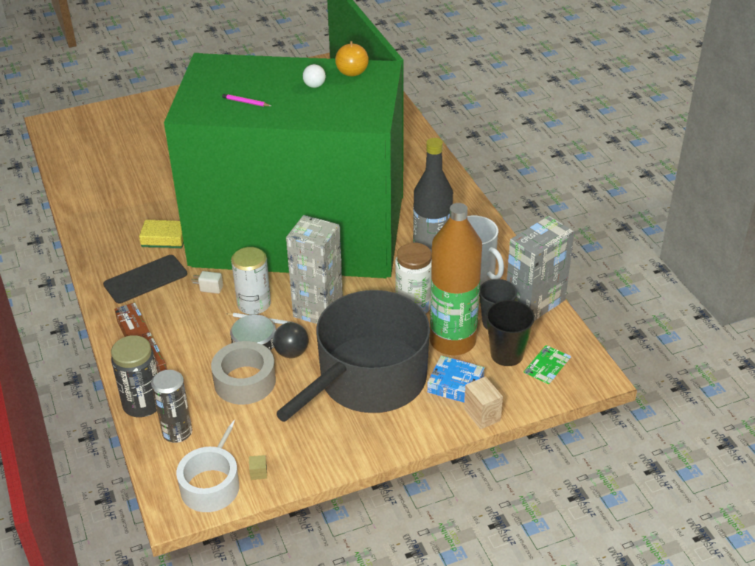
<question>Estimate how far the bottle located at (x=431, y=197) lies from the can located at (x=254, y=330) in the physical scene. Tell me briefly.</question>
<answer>Roughly 0.42 m.</answer>
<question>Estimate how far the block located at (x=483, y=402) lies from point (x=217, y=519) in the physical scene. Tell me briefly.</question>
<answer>Roughly 0.48 m.</answer>
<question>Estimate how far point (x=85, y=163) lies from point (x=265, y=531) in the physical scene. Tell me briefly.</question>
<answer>Roughly 1.05 m.</answer>
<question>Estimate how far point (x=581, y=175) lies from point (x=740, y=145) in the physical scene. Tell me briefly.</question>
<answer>Roughly 0.96 m.</answer>
